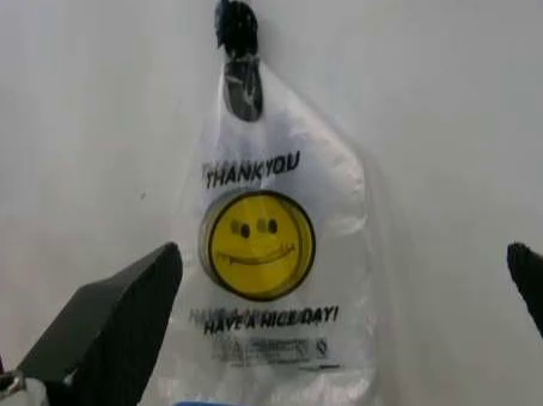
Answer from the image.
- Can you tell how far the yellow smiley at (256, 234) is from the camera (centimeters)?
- Looks like 54.8 cm.
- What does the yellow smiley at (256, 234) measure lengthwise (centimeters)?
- close to 16.7 cm
